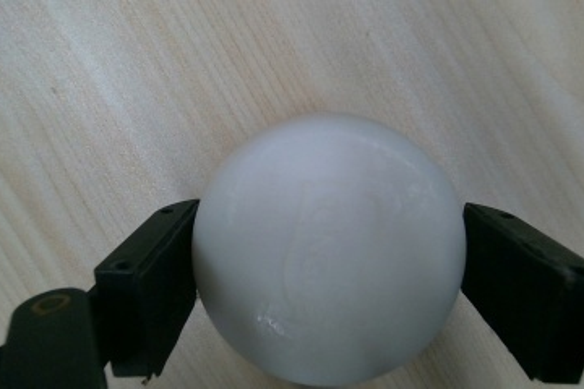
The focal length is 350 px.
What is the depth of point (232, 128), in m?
0.110
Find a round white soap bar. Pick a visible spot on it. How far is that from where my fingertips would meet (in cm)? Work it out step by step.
Where the fingertips would meet: pixel (322, 214), depth ≈ 11.2 cm
Round white soap bar: pixel (330, 232), depth ≈ 7.0 cm
Forward = object depth - fingertip depth = 7.0 - 11.2 = -4.2 cm
Right of the fingertips ≈ -0.2 cm
Down from the fingertips ≈ 0.1 cm
Total distance = sqrt(forward^2 + right^2 + down^2) = sqrt((-4.2)^2 + (-0.2)^2 + 0.1^2) = 4.2 cm
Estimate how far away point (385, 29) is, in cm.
10.8
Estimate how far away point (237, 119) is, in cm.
11.0
